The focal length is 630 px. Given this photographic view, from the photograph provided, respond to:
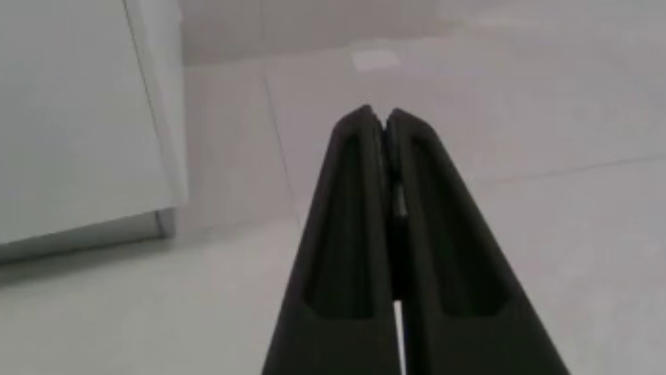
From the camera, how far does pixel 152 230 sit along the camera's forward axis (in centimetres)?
94.9

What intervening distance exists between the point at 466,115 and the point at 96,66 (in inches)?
26.22

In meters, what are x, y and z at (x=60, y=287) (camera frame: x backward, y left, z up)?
(-0.895, 0.382, -0.141)

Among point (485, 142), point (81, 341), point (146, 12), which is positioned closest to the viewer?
point (146, 12)

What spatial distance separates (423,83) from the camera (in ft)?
3.934

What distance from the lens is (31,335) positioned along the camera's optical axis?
0.847 metres

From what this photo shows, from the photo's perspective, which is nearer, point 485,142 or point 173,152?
point 173,152

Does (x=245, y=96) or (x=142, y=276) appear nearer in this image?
(x=142, y=276)

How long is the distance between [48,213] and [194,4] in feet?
1.900

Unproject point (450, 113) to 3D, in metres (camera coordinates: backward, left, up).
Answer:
(-1.134, -0.215, 0.134)

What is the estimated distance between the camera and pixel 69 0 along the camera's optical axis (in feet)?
2.098

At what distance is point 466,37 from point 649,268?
0.623m

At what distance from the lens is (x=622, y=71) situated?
1202 mm

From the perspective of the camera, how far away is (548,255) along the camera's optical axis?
35.74 inches

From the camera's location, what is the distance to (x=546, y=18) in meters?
1.346

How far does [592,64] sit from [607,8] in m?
0.226

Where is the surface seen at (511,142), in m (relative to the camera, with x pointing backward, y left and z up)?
(-1.079, -0.310, 0.078)

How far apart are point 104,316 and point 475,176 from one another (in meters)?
0.598

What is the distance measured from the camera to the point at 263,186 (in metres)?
1.018

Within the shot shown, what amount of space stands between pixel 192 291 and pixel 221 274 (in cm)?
4.6

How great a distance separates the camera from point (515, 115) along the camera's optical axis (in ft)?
3.691

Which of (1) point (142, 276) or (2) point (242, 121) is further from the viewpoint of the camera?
(2) point (242, 121)

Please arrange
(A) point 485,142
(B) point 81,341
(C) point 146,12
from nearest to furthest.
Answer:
(C) point 146,12
(B) point 81,341
(A) point 485,142
